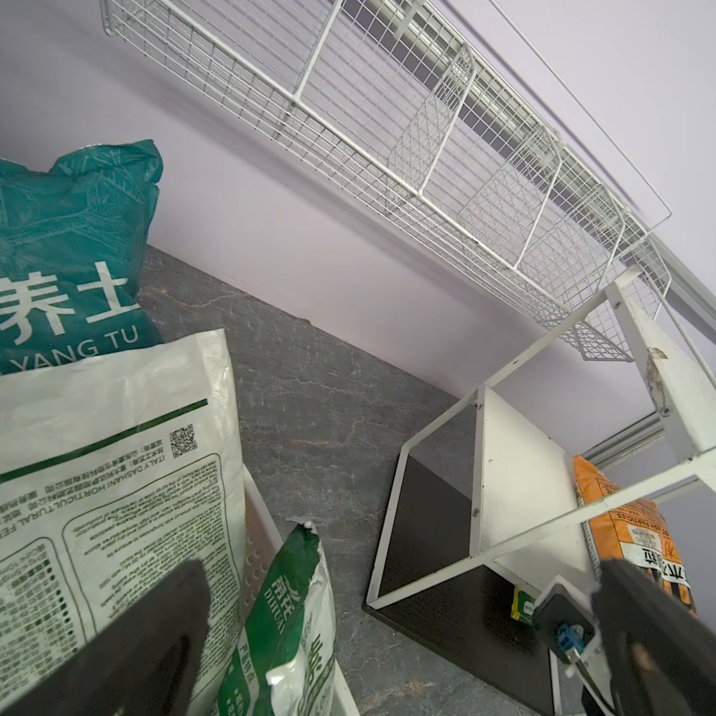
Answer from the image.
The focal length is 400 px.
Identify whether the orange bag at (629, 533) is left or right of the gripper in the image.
To line up with the orange bag at (629, 533), the gripper must shift right.
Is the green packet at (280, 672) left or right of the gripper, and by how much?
Lining my fingers up with the green packet at (280, 672) takes a sideways move of 5.5 cm left.
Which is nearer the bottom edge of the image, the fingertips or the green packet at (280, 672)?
The green packet at (280, 672) is closer to the bottom edge than the fingertips.
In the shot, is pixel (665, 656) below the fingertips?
Yes.
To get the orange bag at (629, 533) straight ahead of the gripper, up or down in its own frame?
In the gripper frame, pointing straight at the orange bag at (629, 533) requires the gripper to move down.
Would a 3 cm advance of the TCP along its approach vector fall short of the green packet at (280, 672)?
Yes
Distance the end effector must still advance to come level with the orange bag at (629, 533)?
Ignoring sideways offset, the orange bag at (629, 533) is ahead of the fingertips along the gripper's pointing direction by 22.3 cm.
